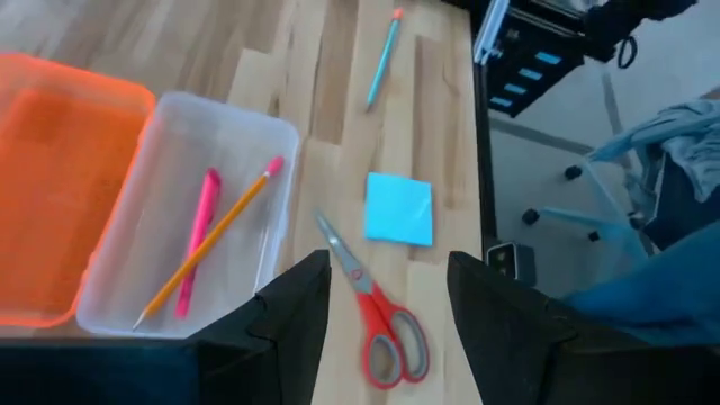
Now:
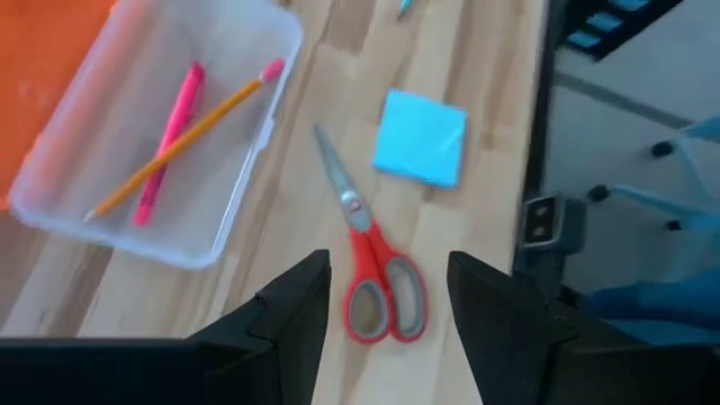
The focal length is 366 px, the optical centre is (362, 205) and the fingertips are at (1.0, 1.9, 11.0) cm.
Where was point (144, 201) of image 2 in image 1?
[183, 296]
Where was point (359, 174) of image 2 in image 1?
[356, 246]
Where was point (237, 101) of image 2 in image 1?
[251, 197]
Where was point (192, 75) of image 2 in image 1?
[210, 180]
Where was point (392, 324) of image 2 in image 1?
[403, 369]
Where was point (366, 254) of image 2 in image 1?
[373, 313]
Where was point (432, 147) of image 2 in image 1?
[409, 216]
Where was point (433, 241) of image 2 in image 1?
[423, 293]
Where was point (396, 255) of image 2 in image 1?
[397, 309]
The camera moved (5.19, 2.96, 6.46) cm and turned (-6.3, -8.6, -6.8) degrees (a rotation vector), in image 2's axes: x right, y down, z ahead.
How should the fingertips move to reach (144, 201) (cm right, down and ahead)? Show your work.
Same point in image 1: (183, 296)
Lens distortion: small
With the camera's turn undone = (183, 296) rotated by (6.3, 8.6, 6.8) degrees = (243, 233)
Disparity in x = 243 − 144 = 99 px
Pixels from centre = 243 − 362 = -119 px
Depth = (focal length × move right − pixels from centre × move ahead) ÷ disparity = (366 × 5.19 − (-119) × 6.46) ÷ 99 = (1899.54 − (-768.74)) ÷ 99 = 2668.28 ÷ 99 = 27.0 cm
Right of the camera ≈ -16.3 cm
Down from the camera ≈ -0.3 cm
From the fingertips = (right, down, depth) − fingertips = (-16.3, -0.3, 27.0) − (1.0, 1.9, 11.0) = (-17.3, -2.2, 16.0) cm
Is that point where the fingertips would close? no
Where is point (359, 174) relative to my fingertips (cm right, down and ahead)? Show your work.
Same point in image 1: (356, 246)
Lens distortion: small
With the camera's turn undone = (356, 246) rotated by (6.3, 8.6, 6.8) degrees = (409, 208)
Disparity in x = 409 − 359 = 50 px
Pixels from centre = 409 − 362 = 47 px
Depth = (focal length × move right − pixels from centre × move ahead) ÷ disparity = (366 × 5.19 − 47 × 6.46) ÷ 50 = (1899.54 − 303.62) ÷ 50 = 1595.92 ÷ 50 = 31.9 cm
Right of the camera = (x − centre x) × depth ÷ focal length = (359 − 362) × 31.9 ÷ 366 = -0.3 cm
Down from the camera = (y − centre y) × depth ÷ focal length = (174 − 205) × 31.9 ÷ 366 = -2.7 cm
From the fingertips = (right, down, depth) − fingertips = (-0.3, -2.7, 31.9) − (1.0, 1.9, 11.0) = (-1.3, -4.6, 20.9) cm
Is that point where the fingertips would close? no
